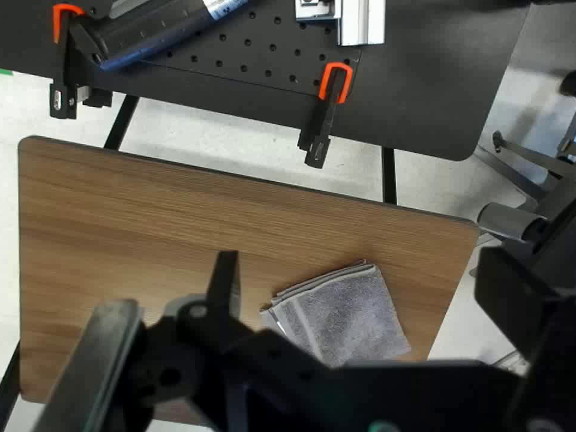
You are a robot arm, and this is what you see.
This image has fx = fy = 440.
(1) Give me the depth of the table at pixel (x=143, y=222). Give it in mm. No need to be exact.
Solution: 618
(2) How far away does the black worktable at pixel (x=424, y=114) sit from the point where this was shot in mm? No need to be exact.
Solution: 545
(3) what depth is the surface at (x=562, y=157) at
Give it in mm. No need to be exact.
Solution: 906
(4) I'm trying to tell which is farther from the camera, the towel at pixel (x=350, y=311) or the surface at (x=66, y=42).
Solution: towel at pixel (x=350, y=311)
